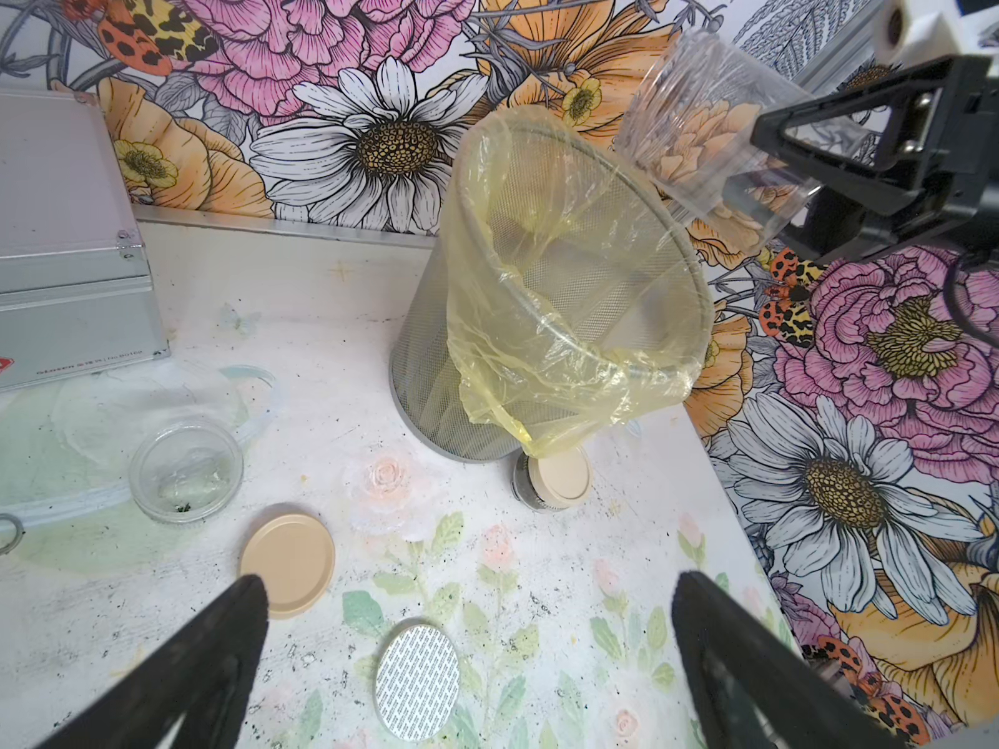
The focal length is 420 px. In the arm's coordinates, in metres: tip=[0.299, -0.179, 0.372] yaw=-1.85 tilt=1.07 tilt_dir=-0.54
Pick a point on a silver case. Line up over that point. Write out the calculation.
Silver case: at (13, 260)
Going straight down, the gripper lands at: (306, 624)
Error right in the picture ≈ -0.232 m
Error up in the picture ≈ 0.190 m
Picture right, in the arm's axes = (cos(yaw), sin(yaw)) = (cos(-1.85), sin(-1.85)) = (-0.276, -0.961)
Picture up, in the arm's axes = (-sin(yaw), cos(yaw)) = (0.961, -0.276)
Move = error right × picture right + error up × picture up = -0.232 × (-0.276, -0.961) + 0.190 × (0.961, -0.276) = (0.247, 0.171) m
New position = tip + move = (0.299, -0.179) + (0.247, 0.171) = (0.546, -0.008) m
Distance to move = √(0.247² + 0.171²) = 0.300 m
Lined up before the move (within 0.02 m)? 0.300 ≥ 0.02, so no
